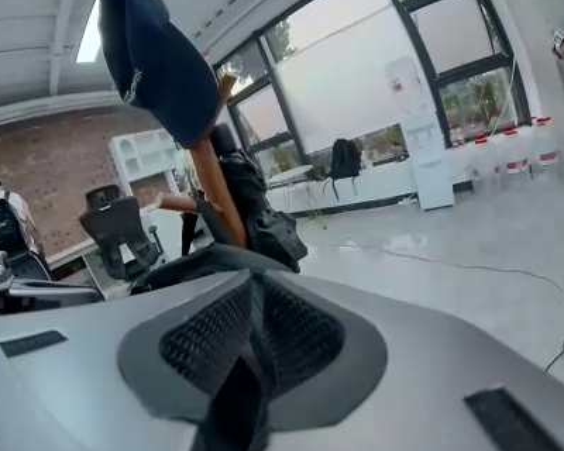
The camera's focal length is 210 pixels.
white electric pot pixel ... not visible
